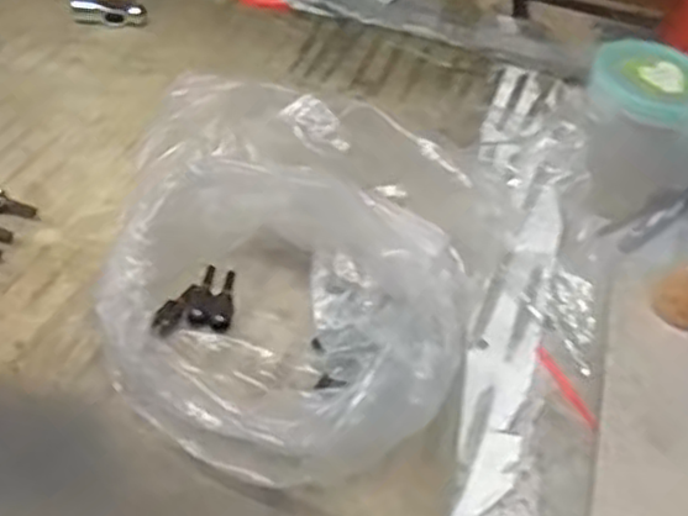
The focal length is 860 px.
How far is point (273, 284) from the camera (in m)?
0.435
